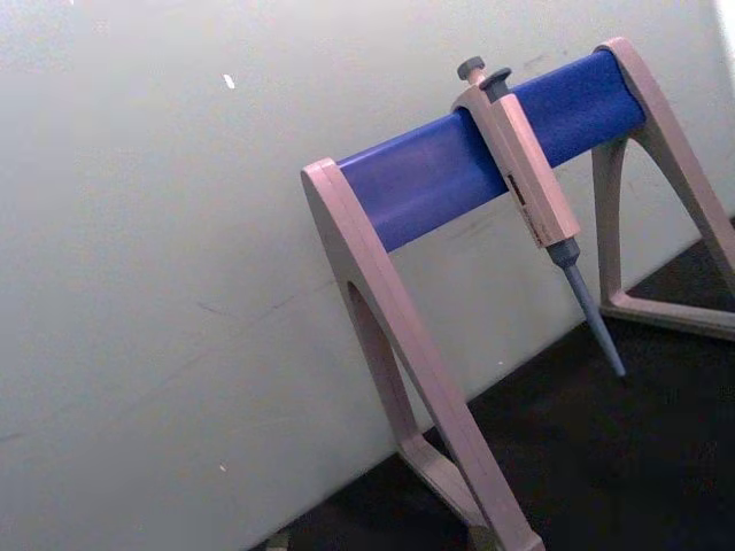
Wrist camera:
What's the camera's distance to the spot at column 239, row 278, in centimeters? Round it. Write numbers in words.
Thirty-six centimetres.
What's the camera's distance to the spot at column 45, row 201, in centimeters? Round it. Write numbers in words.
Thirty-one centimetres.
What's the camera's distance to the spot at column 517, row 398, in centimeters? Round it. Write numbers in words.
Thirty-seven centimetres.
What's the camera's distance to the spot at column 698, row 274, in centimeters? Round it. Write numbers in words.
Forty-one centimetres.
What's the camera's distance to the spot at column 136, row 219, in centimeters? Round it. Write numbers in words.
Thirty-three centimetres.
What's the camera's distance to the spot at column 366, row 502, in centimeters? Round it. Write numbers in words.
Thirty-six centimetres.
